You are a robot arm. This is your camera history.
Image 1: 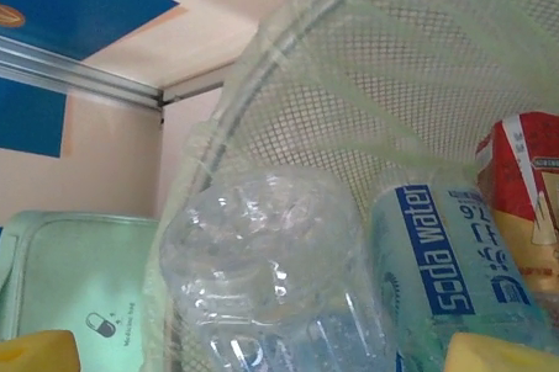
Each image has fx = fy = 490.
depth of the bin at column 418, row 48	19.0 centimetres
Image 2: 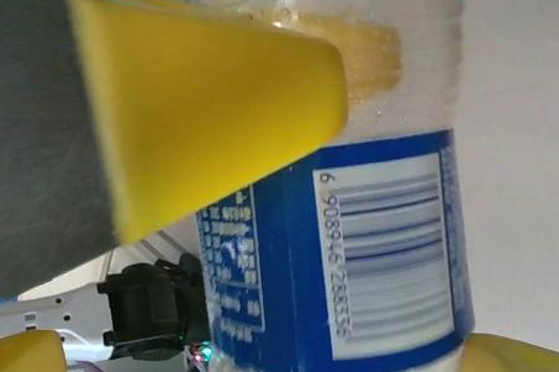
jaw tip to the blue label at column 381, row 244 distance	3.3 centimetres
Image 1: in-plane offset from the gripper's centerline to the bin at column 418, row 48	right by 6.2 centimetres and up by 3.4 centimetres
